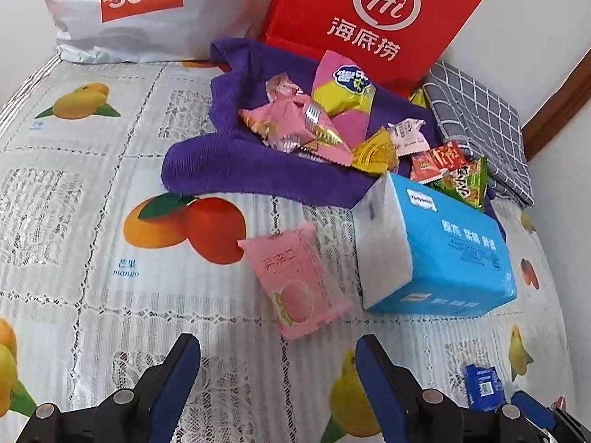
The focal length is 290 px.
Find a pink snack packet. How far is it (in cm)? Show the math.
Pixel: (297, 281)
Edge pixels: (275, 235), (319, 327)
Apparent size = √((319 − 275)² + (327 − 235)²) = 102 px
Actual size ≈ 6.3 cm
Distance from the camera = focal length × actual size / apparent size = 290 × 6.3 / 102 = 17.9 cm
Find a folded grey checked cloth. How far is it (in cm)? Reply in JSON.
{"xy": [481, 126], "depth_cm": 38.6}
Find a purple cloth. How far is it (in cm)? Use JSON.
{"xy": [217, 168], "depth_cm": 18.7}
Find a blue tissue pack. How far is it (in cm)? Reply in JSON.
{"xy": [439, 253], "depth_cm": 17.1}
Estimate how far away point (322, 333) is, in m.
0.185
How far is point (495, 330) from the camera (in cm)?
25.1
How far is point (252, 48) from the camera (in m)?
0.262
